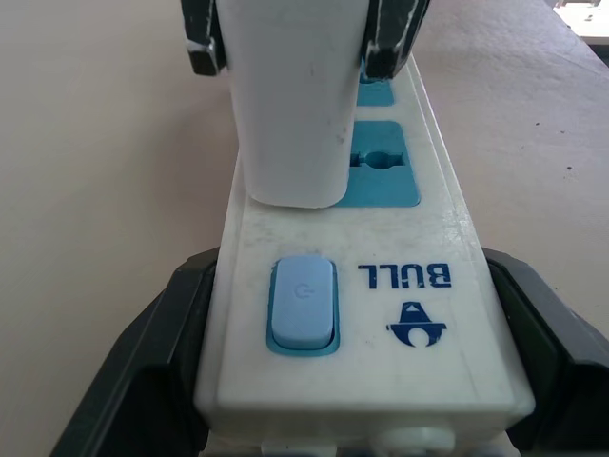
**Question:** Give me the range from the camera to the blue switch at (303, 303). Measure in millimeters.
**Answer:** About 70 millimeters

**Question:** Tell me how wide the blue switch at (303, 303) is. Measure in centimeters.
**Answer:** About 1.2 centimeters

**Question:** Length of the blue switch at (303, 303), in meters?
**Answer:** About 0.019 meters

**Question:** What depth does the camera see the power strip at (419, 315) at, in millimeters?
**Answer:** About 71 millimeters

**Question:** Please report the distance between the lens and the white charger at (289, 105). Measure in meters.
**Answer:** About 0.069 meters

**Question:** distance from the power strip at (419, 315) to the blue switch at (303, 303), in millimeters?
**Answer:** About 22 millimeters

